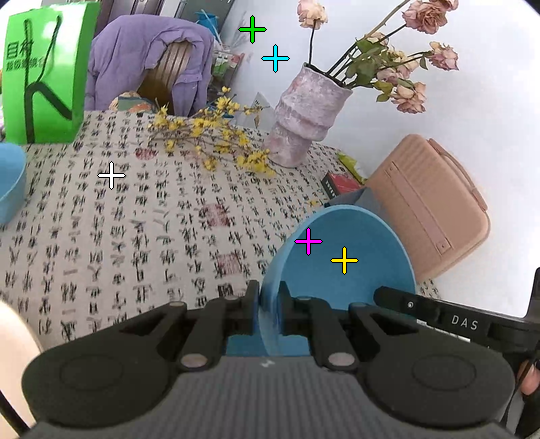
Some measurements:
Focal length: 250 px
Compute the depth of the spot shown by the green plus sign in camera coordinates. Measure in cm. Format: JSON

{"result_cm": 154.8}

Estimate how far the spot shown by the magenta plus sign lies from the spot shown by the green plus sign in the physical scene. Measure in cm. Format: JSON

{"result_cm": 206.7}

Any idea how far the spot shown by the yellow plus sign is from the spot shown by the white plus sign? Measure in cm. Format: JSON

{"result_cm": 38.3}

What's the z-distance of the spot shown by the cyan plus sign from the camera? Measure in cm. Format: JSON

{"result_cm": 129.1}

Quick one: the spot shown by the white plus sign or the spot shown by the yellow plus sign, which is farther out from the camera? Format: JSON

{"result": "spot shown by the white plus sign"}

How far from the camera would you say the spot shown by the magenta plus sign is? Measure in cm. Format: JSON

{"result_cm": 18.1}

